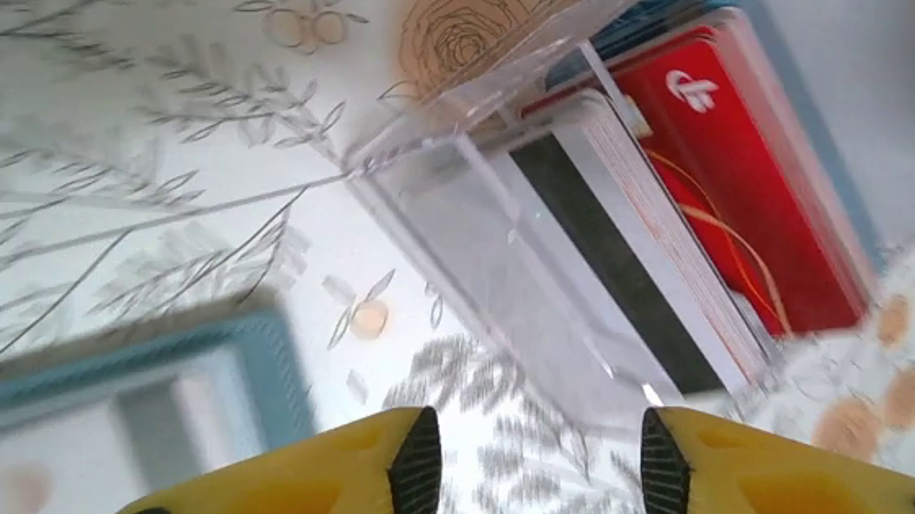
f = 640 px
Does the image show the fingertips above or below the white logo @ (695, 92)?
below

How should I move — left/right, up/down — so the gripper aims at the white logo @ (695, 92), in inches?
right 1.3 in, up 1.3 in

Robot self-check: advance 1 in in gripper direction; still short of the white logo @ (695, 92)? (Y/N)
Y

